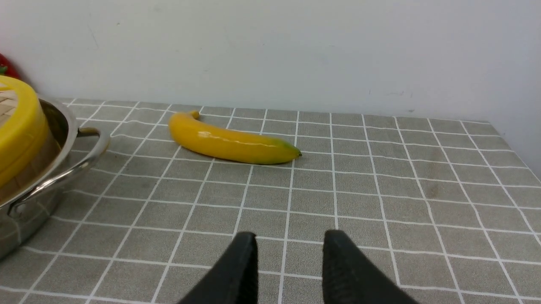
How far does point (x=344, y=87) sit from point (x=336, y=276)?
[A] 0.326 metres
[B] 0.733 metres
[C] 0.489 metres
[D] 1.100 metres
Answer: C
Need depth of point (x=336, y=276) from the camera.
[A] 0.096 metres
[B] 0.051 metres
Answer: A
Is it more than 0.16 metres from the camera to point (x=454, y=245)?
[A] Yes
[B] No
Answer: A
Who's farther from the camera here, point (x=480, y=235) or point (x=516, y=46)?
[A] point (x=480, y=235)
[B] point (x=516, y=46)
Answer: B
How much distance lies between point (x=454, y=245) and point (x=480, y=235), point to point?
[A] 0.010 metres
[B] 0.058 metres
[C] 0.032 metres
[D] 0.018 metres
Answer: C
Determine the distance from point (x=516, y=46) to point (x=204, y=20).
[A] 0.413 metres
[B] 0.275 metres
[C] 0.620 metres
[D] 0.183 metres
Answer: A
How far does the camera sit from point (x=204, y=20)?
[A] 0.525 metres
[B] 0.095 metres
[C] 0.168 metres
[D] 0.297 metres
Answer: A
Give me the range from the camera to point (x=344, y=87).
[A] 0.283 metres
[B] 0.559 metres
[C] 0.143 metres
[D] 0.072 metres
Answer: B
